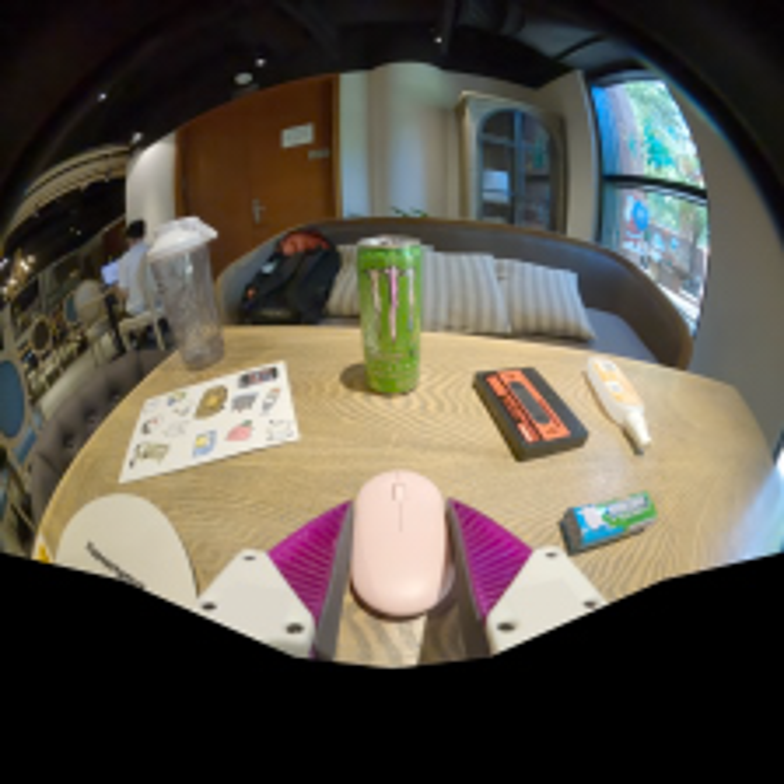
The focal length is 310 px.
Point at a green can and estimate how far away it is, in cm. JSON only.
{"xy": [386, 267], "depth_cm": 23.8}
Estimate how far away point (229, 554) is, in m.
0.17
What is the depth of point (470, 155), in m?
1.72
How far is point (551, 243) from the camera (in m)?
1.10
